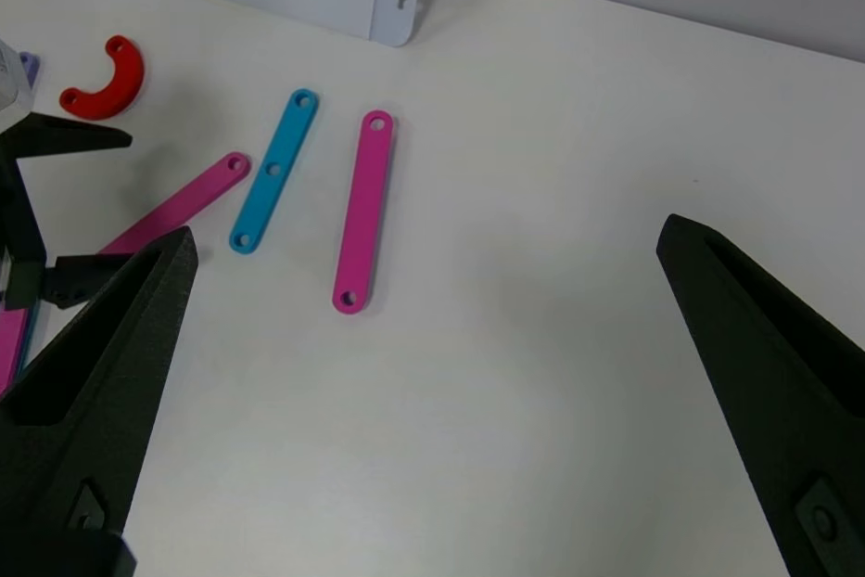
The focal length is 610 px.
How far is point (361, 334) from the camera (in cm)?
37.0
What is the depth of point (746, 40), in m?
0.38
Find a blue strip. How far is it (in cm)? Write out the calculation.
Position in the image: (260, 204)
Opposite edges: (239, 252), (308, 90)
Span in pixels = sqrt((308 - 239)^2 + (252 - 90)^2) = 176 px
Real span ≈ 12.1 cm
Distance from the camera = focal length * real span / span in pixels = 610 * 12.1 / 176 = 41.9 cm
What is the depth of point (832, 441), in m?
0.08
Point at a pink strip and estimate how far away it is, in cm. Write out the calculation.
Position in the image: (375, 144)
Opposite edges: (347, 314), (381, 112)
Span in pixels = sqrt((381 - 347)^2 + (314 - 112)^2) = 205 px
Real span ≈ 13.4 cm
Distance from the camera = focal length * real span / span in pixels = 610 * 13.4 / 205 = 39.9 cm
